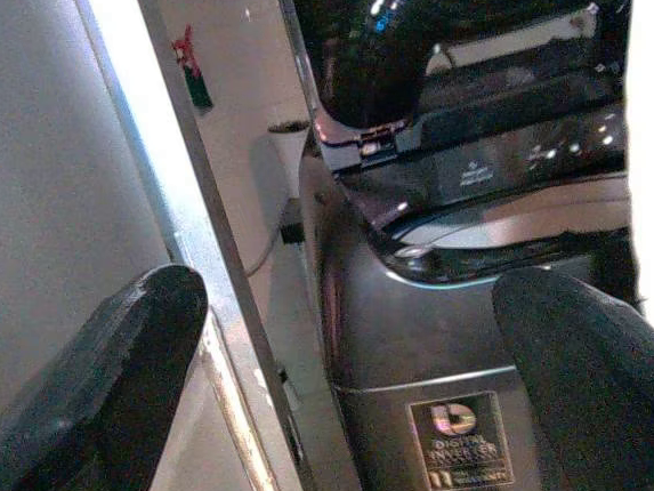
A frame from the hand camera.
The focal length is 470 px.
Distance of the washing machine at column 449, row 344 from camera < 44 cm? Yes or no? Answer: yes
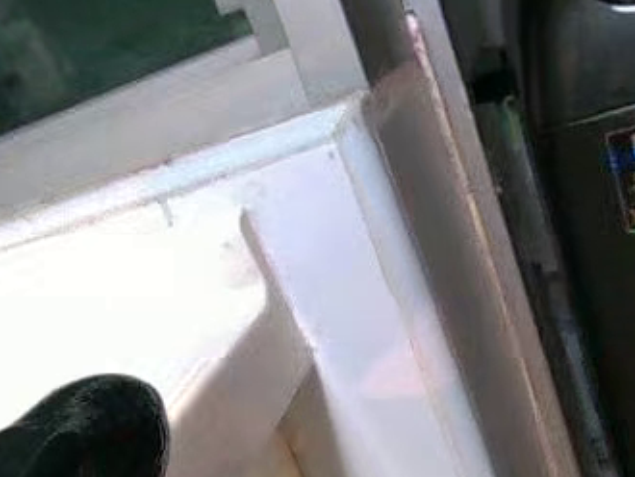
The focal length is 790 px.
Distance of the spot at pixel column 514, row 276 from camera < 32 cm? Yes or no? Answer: no
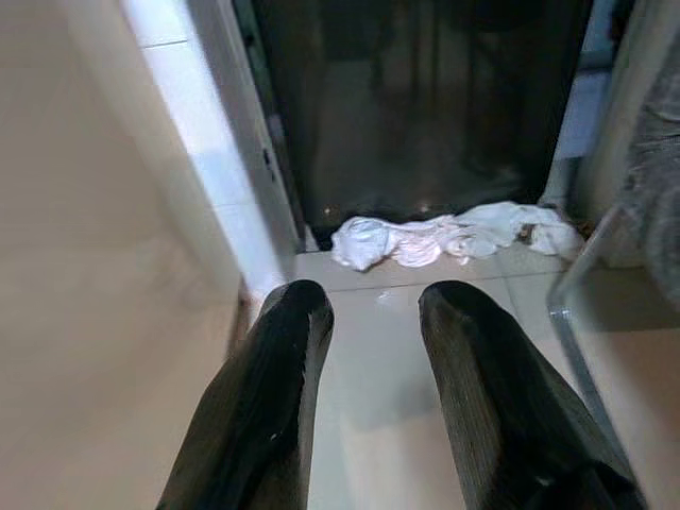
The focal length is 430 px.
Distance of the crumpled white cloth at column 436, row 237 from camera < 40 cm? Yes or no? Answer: no
